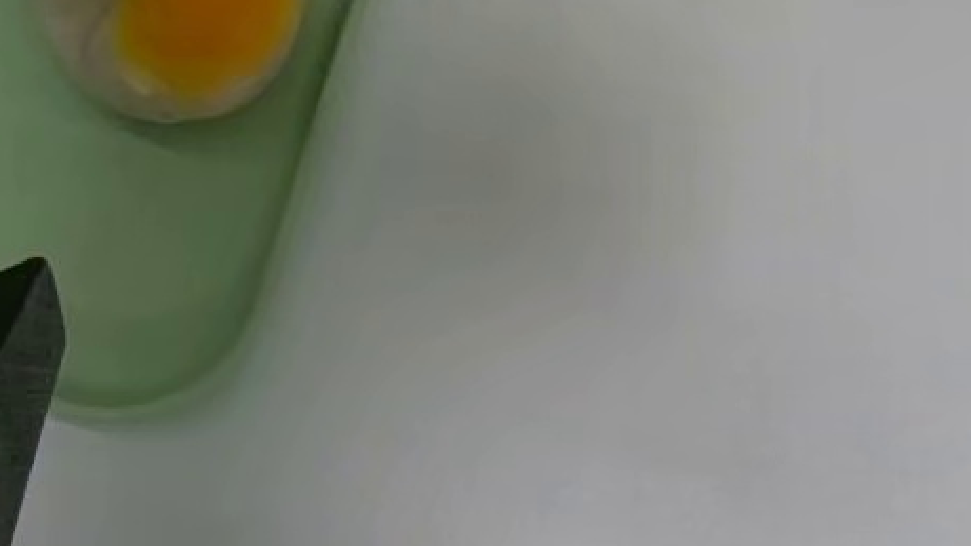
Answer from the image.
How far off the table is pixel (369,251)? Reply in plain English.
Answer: Its height is 0.0 cm.
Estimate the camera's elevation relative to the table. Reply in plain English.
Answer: It's 30.1 cm up.
